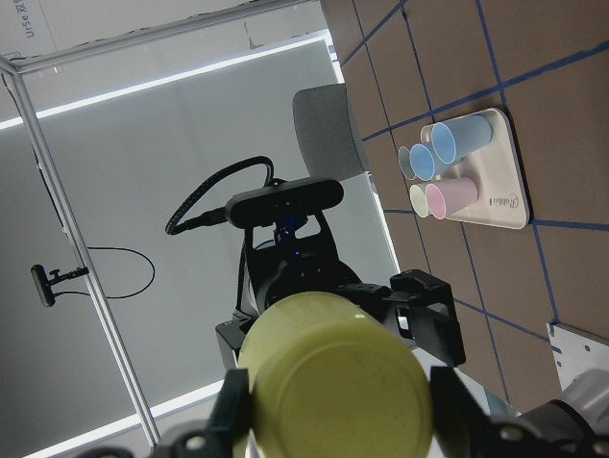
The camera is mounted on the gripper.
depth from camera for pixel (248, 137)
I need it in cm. Its depth is about 233.0 centimeters.
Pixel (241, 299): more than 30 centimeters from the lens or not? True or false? True
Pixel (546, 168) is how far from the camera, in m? That's 0.701 meters.
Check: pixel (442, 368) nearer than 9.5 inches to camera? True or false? True
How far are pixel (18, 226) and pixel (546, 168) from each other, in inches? About 92.4 inches.
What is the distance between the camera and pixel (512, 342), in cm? About 96.7 centimeters from the camera.
